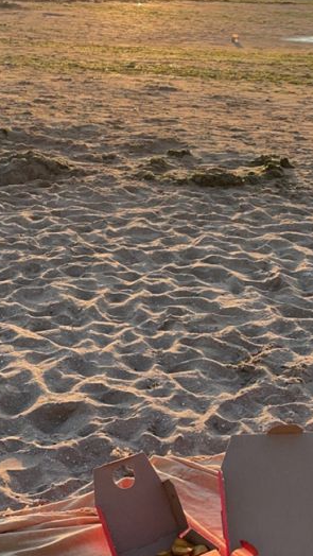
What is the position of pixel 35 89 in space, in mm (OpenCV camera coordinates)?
(-1672, -2608, 12012)

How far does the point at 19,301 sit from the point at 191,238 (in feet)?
5.77

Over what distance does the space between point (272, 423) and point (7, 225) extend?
3433 mm

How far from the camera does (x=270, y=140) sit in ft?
32.3

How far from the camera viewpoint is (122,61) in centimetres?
1574

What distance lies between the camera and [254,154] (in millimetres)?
9101

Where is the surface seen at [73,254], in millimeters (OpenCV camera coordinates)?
(-621, -172, 6354)

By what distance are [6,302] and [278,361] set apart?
73.2 inches

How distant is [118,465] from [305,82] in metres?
11.9

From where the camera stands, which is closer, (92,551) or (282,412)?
(92,551)

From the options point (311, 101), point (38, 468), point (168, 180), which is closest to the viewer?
point (38, 468)

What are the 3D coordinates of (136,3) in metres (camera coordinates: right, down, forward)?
(-0.67, -9.85, 31.07)

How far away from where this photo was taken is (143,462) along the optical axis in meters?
3.26

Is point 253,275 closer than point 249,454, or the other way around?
point 249,454

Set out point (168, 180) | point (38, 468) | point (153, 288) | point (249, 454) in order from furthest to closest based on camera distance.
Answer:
point (168, 180), point (153, 288), point (38, 468), point (249, 454)

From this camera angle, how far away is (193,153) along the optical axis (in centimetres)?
909

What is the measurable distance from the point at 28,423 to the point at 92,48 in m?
14.5

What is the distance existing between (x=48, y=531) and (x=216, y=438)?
1.10m

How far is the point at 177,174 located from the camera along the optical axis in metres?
8.34

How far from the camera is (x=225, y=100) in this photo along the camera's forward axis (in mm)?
12248

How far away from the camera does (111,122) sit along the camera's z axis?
33.8 ft

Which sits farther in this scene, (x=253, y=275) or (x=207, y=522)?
(x=253, y=275)

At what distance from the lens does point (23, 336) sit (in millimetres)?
5054
